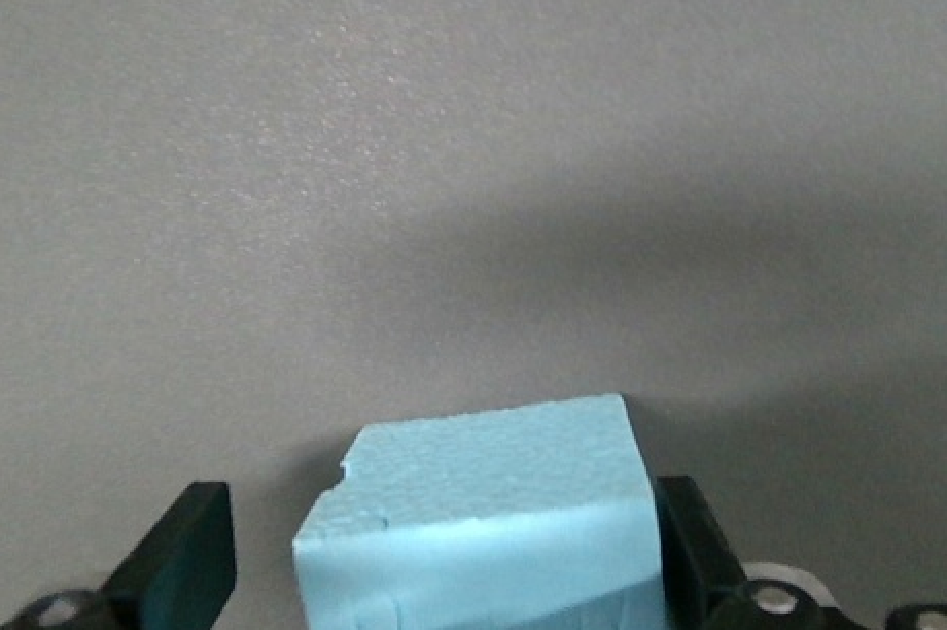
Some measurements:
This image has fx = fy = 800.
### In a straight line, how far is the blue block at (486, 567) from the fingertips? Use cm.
4.7

